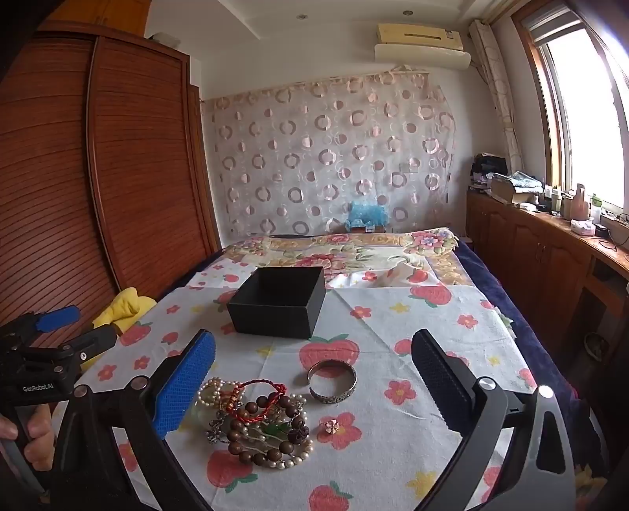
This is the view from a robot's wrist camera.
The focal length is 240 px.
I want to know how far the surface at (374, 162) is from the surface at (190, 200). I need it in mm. roughly 1531 mm
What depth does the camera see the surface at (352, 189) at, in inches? roughly 82.3 in
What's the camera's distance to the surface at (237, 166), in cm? roughly 212.6 cm
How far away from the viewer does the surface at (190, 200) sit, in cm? roughly 125.9 cm
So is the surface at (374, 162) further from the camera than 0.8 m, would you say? yep
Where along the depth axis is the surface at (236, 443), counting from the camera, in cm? roughly 17.4 cm
